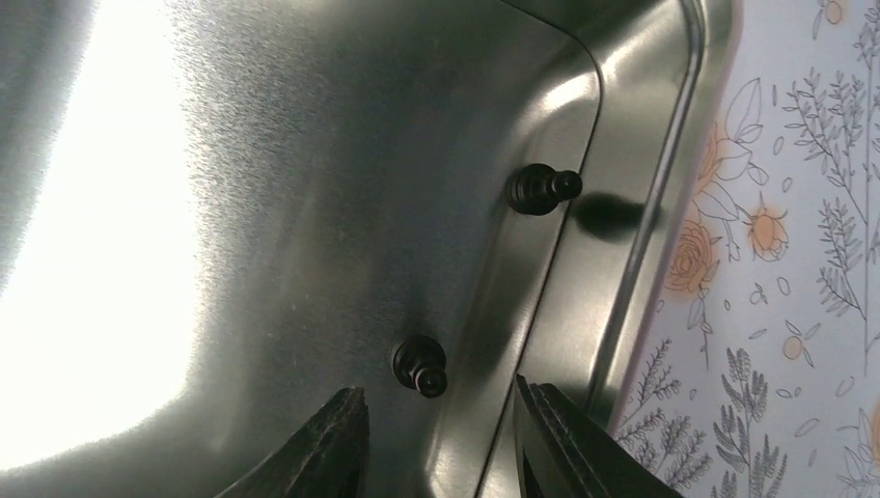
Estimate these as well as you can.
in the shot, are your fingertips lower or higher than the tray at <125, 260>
The fingertips are lower in the shot.
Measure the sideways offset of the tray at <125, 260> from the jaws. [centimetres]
Roughly 8.8 cm to the left for the tray at <125, 260>.
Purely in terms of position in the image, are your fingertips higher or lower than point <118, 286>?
The fingertips are lower in the image.
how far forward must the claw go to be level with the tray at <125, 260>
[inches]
About 1.3 in, forward only.
